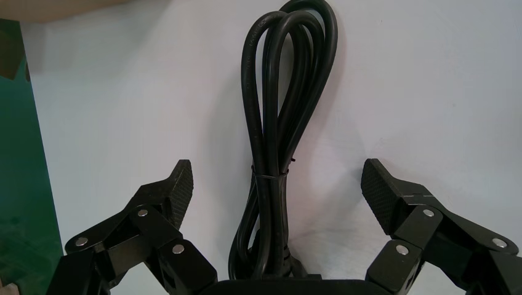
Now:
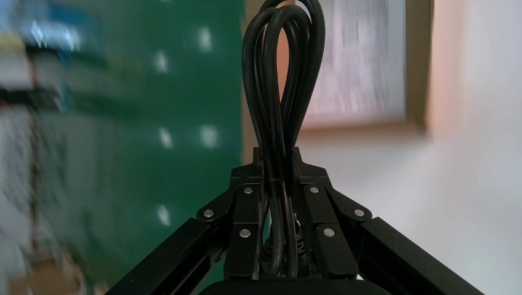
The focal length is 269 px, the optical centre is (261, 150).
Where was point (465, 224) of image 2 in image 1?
[227, 80]
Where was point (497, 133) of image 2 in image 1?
out of view
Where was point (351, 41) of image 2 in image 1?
out of view
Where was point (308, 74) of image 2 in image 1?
moved
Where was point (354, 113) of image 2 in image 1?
out of view
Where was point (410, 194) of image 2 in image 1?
[174, 52]
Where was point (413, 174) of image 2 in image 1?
[174, 22]
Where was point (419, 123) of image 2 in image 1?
out of view
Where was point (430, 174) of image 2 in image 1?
[191, 19]
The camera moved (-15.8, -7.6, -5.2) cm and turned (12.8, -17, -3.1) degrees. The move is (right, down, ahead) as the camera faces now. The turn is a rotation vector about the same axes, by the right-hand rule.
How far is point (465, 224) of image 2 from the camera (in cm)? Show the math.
Same point in image 1: (227, 80)
Lens distortion: small
Without the rotation = (227, 80) rotated by (-12.8, 17, 3.1) degrees = (310, 142)
Parallax in x = 310 − 465 = -155 px
Pixels from centre = 310 − 261 = 49 px
Depth = (focal length × move right − pixels from centre × move ahead) ÷ parallax = (269 × (-15.8) − 49 × (-5.2)) ÷ (-155) = (-4250.2 − (-254.8)) ÷ (-155) = -3995.4 ÷ (-155) = 25.8 cm
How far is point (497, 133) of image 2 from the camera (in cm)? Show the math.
Same point in image 1: out of view, so can't triangulate
Estimated depth ≈ 23.8 cm
